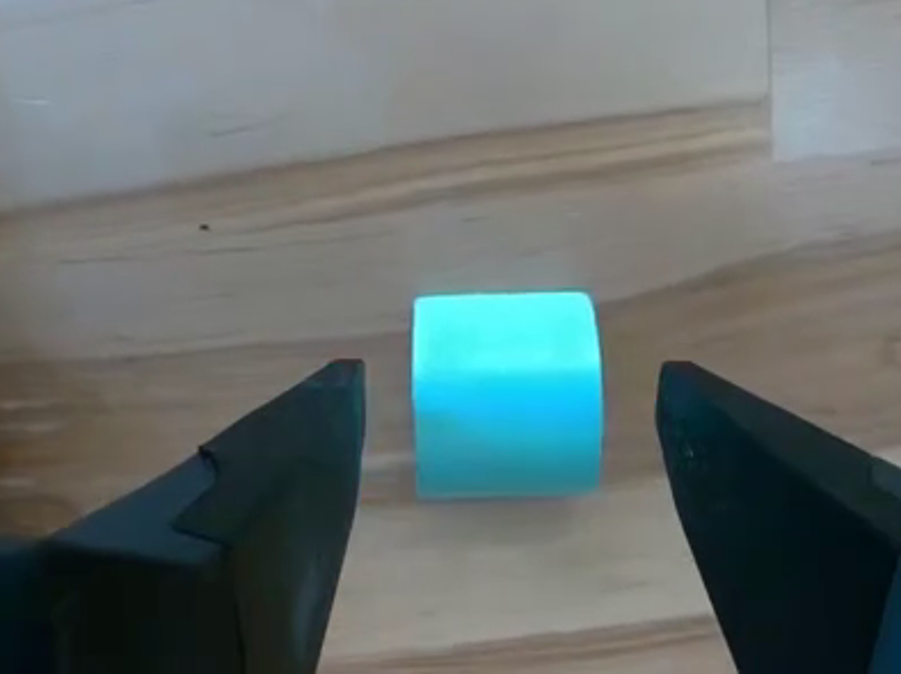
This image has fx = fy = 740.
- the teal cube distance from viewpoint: 11.0 centimetres
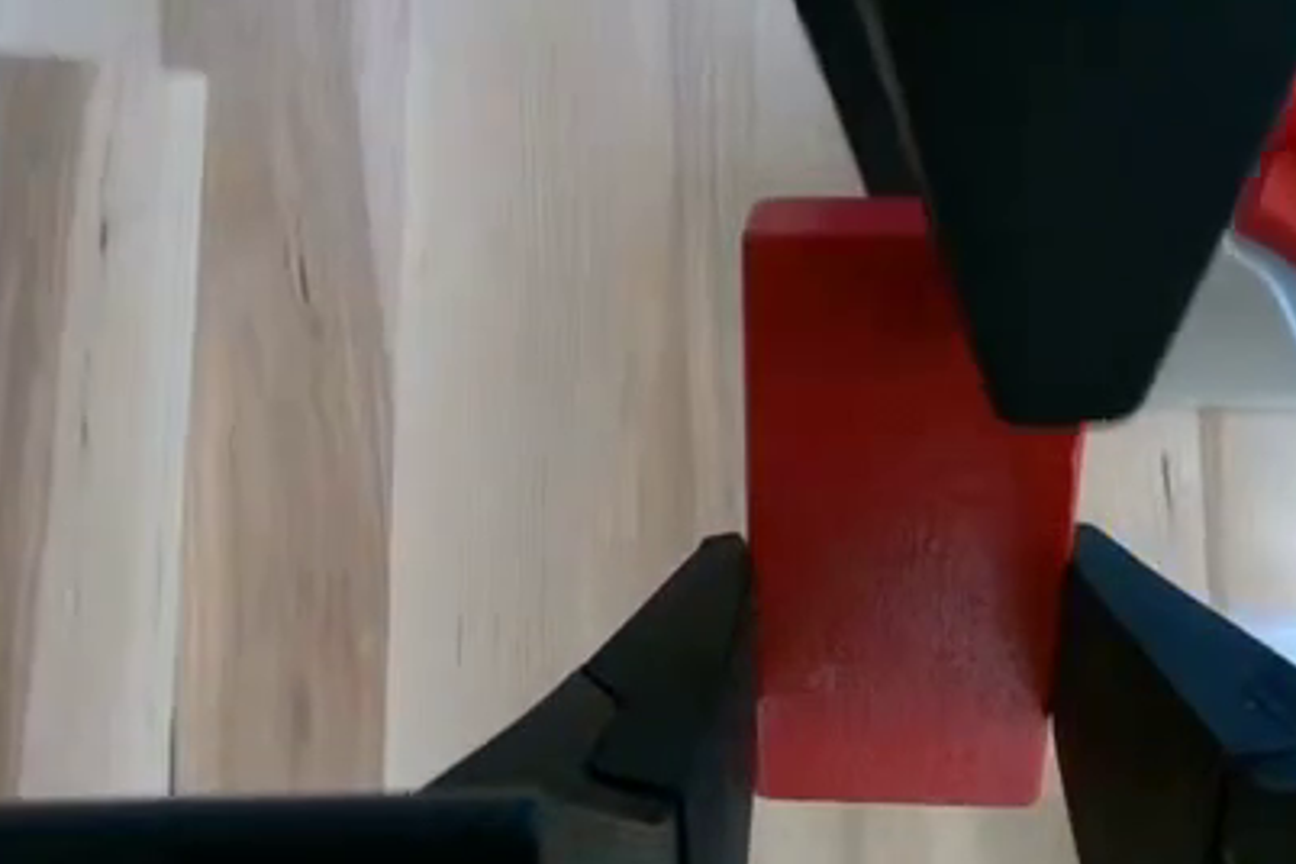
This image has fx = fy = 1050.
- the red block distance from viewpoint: 9.4 centimetres
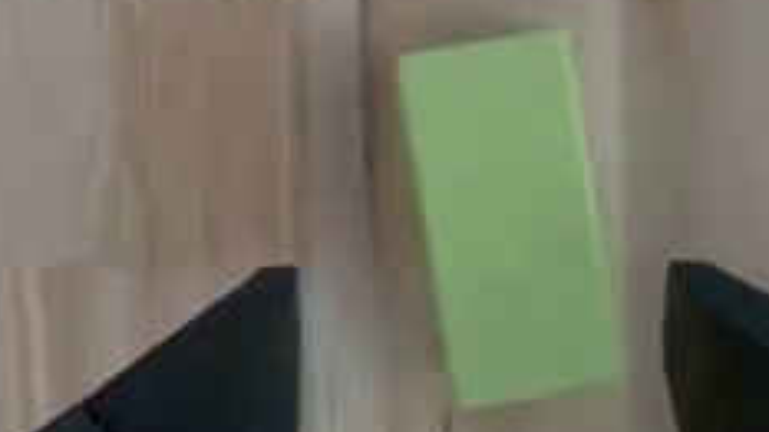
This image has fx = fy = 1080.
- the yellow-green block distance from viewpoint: 18.0 centimetres
